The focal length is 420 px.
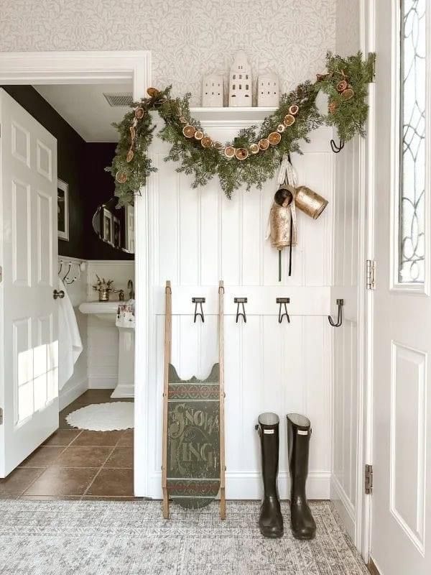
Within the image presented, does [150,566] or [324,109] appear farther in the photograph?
[324,109]

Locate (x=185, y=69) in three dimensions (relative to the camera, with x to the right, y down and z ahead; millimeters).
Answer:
(-143, -1045, 2004)

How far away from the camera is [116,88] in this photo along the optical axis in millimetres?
3117

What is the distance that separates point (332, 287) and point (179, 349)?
0.80m

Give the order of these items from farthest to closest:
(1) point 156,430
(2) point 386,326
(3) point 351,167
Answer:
(1) point 156,430, (3) point 351,167, (2) point 386,326

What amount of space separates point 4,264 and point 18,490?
119 centimetres

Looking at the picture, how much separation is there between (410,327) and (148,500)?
5.00ft

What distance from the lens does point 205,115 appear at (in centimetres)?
192

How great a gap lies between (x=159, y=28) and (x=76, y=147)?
2.37 m

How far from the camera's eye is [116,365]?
4.27 m

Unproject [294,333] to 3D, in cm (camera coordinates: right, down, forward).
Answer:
(39, 23, 205)

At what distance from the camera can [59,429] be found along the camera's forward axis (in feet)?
10.1

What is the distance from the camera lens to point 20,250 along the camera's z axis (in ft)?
8.16

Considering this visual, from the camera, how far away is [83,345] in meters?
4.19

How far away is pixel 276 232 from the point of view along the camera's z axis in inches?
76.4

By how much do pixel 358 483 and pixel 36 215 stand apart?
7.75 feet

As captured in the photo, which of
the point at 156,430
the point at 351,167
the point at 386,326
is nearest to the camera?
the point at 386,326

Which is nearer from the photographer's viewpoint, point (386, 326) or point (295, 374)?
point (386, 326)

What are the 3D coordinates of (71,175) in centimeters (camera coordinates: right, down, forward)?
(-137, -107, 399)

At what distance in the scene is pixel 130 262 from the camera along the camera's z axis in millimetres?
4359

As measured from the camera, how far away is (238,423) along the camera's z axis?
2.06m

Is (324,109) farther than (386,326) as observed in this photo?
Yes

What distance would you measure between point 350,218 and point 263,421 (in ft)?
3.33
